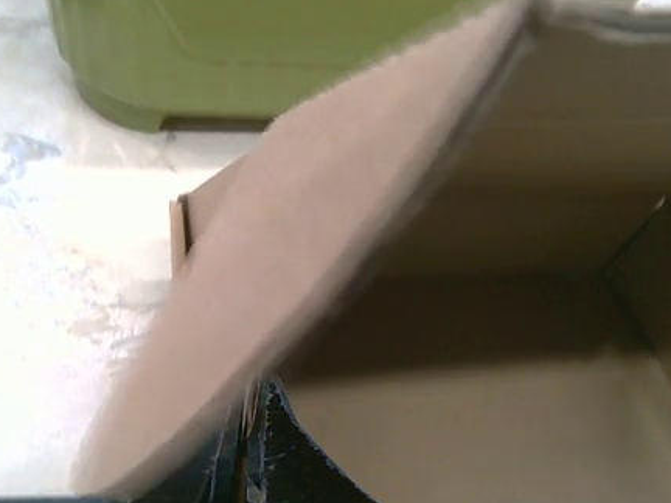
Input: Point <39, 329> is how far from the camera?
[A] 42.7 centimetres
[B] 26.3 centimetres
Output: B
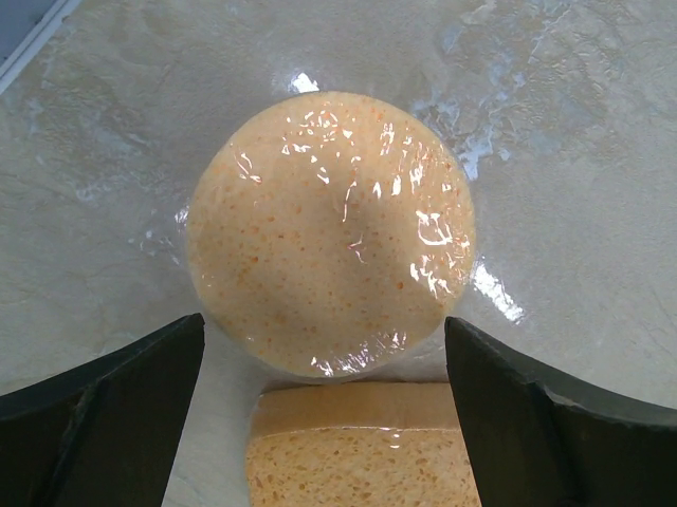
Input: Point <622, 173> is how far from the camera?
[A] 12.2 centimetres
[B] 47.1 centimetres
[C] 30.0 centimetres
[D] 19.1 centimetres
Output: D
